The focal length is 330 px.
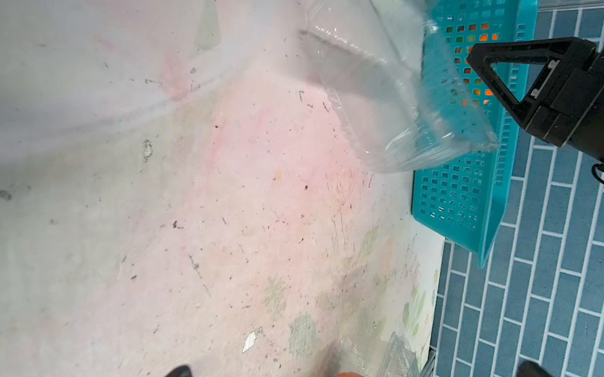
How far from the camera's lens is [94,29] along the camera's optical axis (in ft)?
0.442

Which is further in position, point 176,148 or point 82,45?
point 176,148

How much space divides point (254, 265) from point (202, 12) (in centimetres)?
13.9

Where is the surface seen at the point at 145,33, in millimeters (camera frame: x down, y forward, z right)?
(-61, 148, -63)

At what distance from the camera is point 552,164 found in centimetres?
57.7

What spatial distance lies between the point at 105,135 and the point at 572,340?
805mm

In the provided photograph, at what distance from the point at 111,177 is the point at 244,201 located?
7.2 centimetres

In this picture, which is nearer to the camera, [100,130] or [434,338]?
[100,130]

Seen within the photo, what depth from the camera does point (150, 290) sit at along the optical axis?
170 mm

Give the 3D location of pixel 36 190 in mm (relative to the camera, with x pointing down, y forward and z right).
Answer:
(0, 132, -91)

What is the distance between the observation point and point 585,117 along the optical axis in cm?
17.9

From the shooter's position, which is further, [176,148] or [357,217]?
[357,217]

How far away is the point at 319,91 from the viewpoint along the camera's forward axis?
0.243m

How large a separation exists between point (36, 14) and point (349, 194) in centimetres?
23.1

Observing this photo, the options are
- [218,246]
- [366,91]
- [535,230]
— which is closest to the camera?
[218,246]

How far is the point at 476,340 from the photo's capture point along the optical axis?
690 millimetres

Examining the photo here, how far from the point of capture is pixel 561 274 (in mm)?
576

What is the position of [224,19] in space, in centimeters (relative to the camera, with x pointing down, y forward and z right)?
(-8.1, 17.4, -3.7)

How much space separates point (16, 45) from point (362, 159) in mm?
244

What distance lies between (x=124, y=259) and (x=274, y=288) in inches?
4.30

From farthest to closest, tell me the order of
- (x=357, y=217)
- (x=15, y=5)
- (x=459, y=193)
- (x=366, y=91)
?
(x=459, y=193), (x=357, y=217), (x=366, y=91), (x=15, y=5)

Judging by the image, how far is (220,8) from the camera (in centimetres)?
17.1

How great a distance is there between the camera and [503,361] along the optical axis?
0.654 metres
